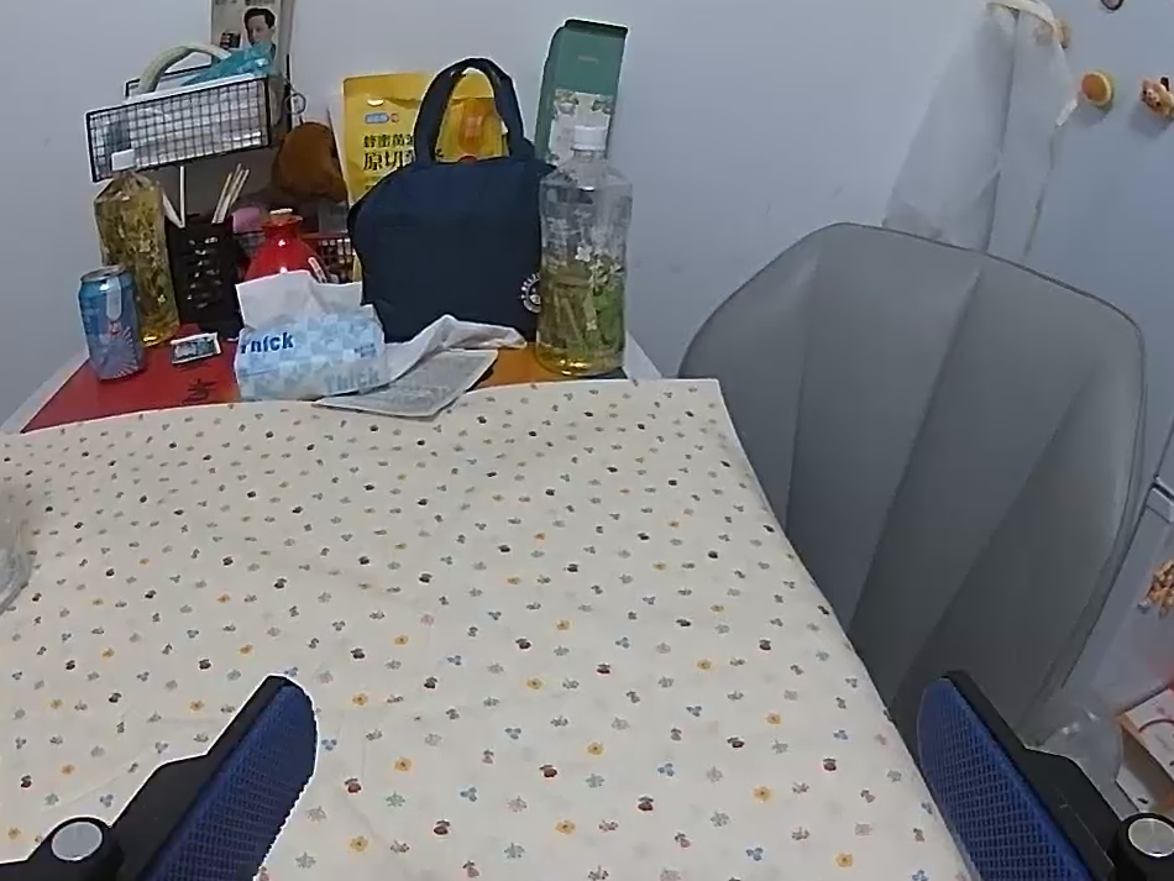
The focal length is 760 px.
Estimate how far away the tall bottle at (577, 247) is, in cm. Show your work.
Actual span ~ 7.8 cm
Endpoints: (542, 246), (626, 249)
Span in the image = sqrt((626 - 542)**2 + (249 - 246)**2) = 84 px
Depth = focal length * actual span / span in the image = 760 * 7.8 / 84 = 70.6 cm
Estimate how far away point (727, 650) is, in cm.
40.6
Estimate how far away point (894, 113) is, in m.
1.094
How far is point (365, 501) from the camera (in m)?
0.516
